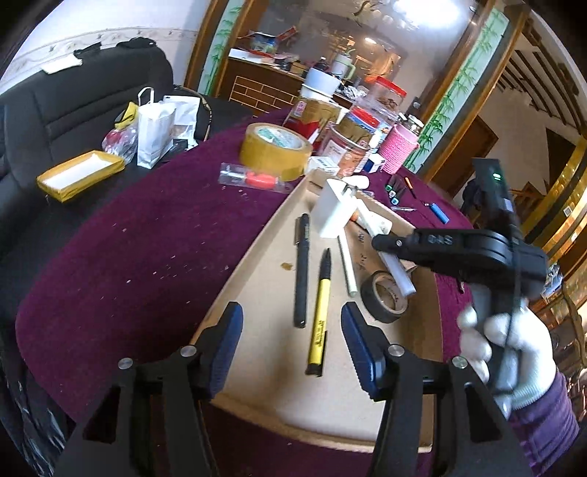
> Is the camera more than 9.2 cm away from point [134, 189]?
Yes
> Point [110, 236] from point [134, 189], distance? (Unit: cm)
I get 7.4 cm.
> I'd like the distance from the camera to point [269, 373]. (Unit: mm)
Estimated at 147 mm.
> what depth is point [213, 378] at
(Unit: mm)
Point [213, 378] sits about 67 mm away.
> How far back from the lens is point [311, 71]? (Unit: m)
It's roughly 0.360 m from the lens.
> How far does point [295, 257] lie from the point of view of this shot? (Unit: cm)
Maybe 23.2 cm.
